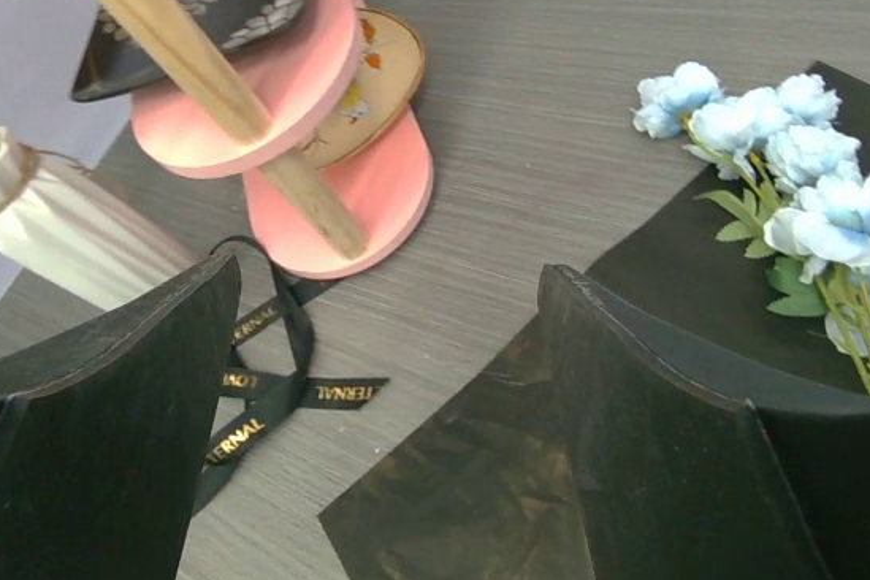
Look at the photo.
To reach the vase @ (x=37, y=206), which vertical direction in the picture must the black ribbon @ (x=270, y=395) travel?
Up
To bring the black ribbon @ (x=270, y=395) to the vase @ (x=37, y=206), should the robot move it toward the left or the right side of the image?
Left
